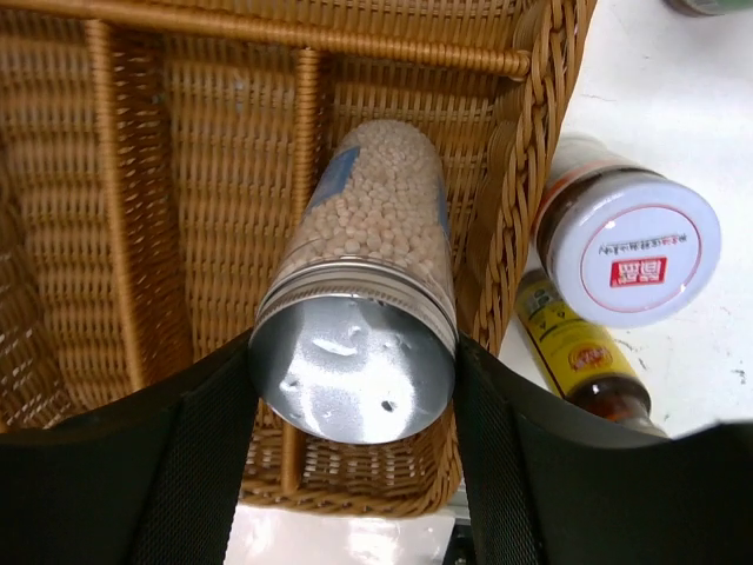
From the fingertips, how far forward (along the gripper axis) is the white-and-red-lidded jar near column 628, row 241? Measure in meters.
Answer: 0.04m.
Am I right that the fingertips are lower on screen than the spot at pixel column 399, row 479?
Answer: No.
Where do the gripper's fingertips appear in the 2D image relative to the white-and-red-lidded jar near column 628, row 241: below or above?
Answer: Below.
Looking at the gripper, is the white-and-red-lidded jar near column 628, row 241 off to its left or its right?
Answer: Right.
